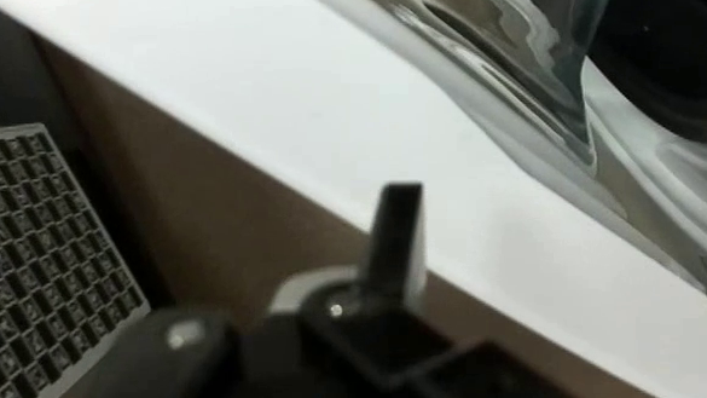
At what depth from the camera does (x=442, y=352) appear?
101 millimetres

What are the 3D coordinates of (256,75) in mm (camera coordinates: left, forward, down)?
(21, 196, -27)

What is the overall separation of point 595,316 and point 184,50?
117mm

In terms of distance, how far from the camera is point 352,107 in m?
0.201

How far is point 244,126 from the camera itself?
0.199m

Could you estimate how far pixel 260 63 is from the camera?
0.642ft

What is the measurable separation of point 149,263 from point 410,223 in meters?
0.828

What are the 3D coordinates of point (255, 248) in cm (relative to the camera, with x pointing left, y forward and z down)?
(10.2, 99.6, 5.2)

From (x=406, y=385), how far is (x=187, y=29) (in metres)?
0.118

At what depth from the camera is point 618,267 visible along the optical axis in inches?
8.60

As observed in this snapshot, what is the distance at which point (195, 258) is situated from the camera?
39.56 inches

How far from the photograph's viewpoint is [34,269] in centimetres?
70.1

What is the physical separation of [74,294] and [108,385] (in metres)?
0.659

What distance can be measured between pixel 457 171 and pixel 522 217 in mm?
20

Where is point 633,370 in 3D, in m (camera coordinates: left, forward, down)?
(-0.072, 0.226, 0.045)

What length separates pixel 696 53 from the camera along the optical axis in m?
0.496

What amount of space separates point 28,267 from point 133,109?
33.8cm

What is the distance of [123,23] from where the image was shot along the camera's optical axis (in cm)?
18.9
